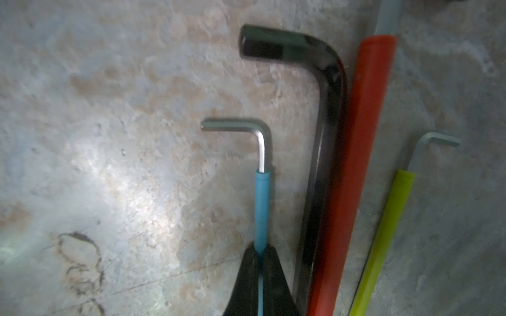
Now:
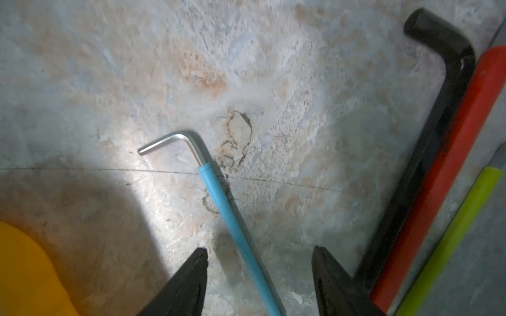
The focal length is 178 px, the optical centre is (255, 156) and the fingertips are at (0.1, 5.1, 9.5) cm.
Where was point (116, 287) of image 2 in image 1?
out of view
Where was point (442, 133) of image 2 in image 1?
[328, 167]
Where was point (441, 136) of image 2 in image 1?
[328, 170]
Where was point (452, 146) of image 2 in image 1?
[345, 175]
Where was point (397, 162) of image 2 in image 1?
[295, 204]
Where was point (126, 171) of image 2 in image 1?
out of view
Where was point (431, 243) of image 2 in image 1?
[361, 260]
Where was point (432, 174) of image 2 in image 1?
[333, 210]
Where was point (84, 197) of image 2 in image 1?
out of view
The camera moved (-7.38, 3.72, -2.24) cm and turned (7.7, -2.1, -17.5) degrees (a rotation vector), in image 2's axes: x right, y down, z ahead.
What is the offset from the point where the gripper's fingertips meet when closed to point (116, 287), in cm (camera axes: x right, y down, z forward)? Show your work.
Same point in image 1: out of view, so can't triangulate
Estimated depth ~ 10.4 cm
Right of the camera ~ -8.2 cm
Down from the camera ~ 7.2 cm
Offset = (right, down, depth) - fingertips = (-8.2, 7.2, 10.4) - (0.1, 5.1, 9.5) = (-8.3, 2.1, 0.9) cm
Between the fingers? no
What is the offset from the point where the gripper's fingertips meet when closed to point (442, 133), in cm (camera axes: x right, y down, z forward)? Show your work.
Same point in image 1: (328, 167)
Lens distortion: small
With the camera's turn undone = (328, 167) rotated by (-7.7, 2.1, 17.5) degrees = (327, 215)
Disparity in x = 327 - 442 = -115 px
Pixels from centre = 327 - 255 = 72 px
Depth = (focal length * move right - pixels from centre * move ahead) / disparity = (178 * (-7.38) - 72 * (-2.24)) / (-115) = (-1313.64 - (-161.28)) / (-115) = -1152.36 / (-115) = 10.0 cm
Right of the camera = (x - centre x) * depth / focal length = (442 - 255) * 10.0 / 178 = 10.5 cm
Down from the camera = (y - centre y) * depth / focal length = (133 - 156) * 10.0 / 178 = -1.3 cm
Offset = (right, down, depth) - fingertips = (10.5, -1.3, 10.0) - (0.1, 5.1, 9.5) = (10.4, -6.4, 0.5) cm
Between the fingers? no
